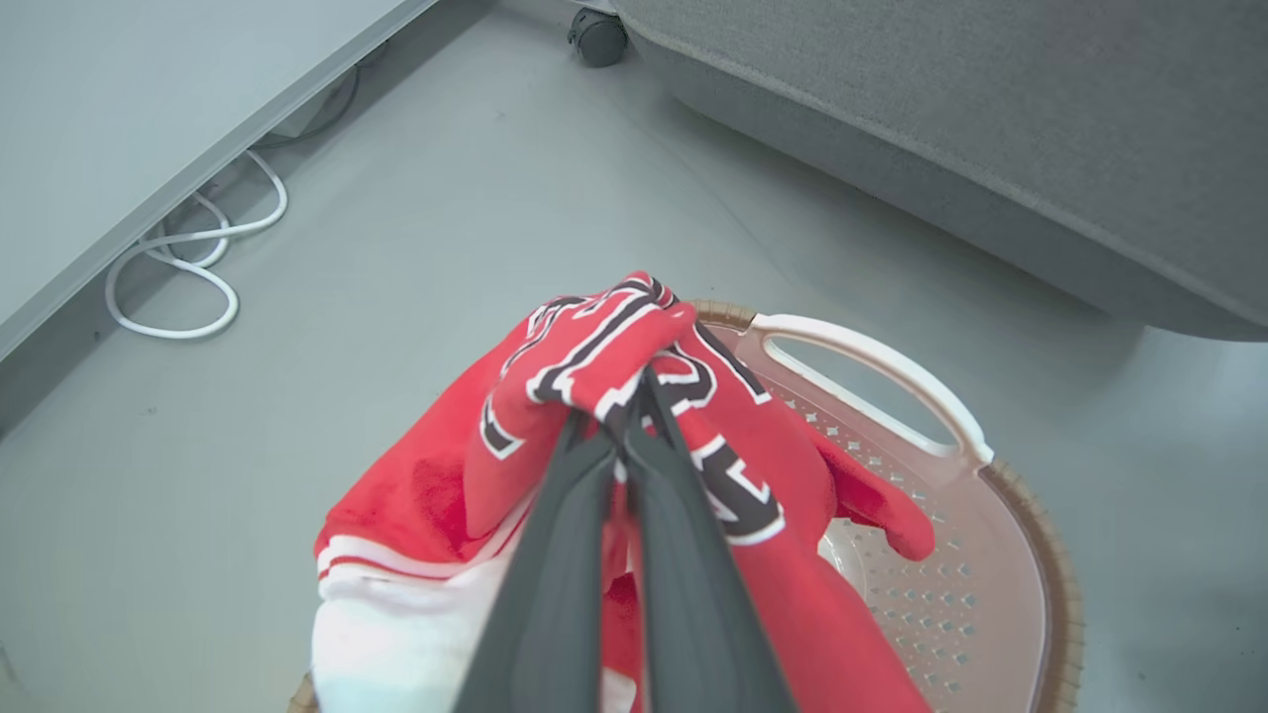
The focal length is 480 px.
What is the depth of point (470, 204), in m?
0.469
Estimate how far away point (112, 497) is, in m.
0.353
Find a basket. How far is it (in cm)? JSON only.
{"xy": [1050, 554], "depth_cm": 17.8}
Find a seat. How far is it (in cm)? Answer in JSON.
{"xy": [990, 120], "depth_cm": 26.7}
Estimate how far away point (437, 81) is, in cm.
54.9
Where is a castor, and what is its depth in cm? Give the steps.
Position in the image: (597, 35)
Opposite edges: (569, 30), (626, 47)
Size in the image = √((626 − 569)² + (47 − 30)²) = 59 px
True size ≈ 6.5 cm
Depth = focal length × true size ÷ size in the image = 480 × 6.5 ÷ 59 = 52.9 cm
